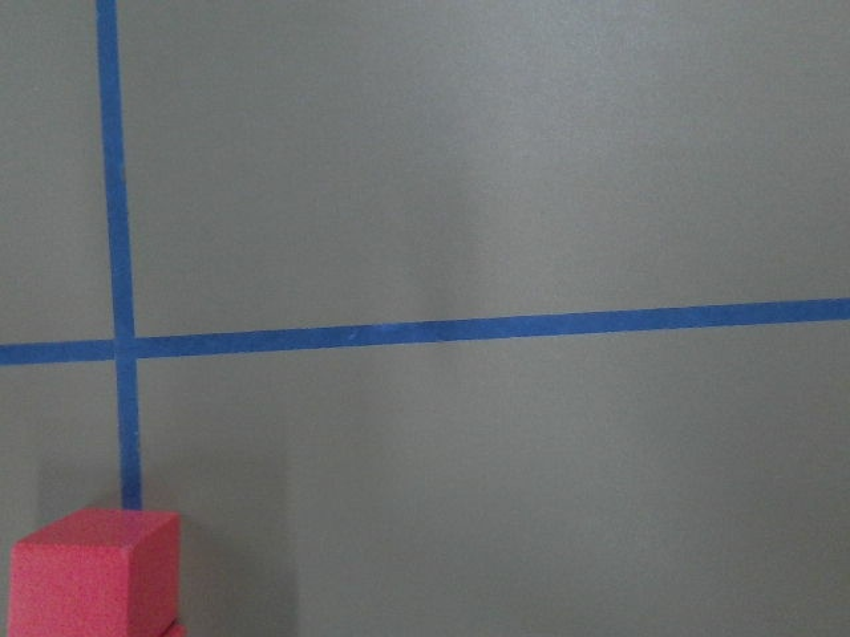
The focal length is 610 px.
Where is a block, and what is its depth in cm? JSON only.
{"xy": [96, 573], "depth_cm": 24.2}
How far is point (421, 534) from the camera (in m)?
0.289
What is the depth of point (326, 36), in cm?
29.4
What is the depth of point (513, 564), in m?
0.288
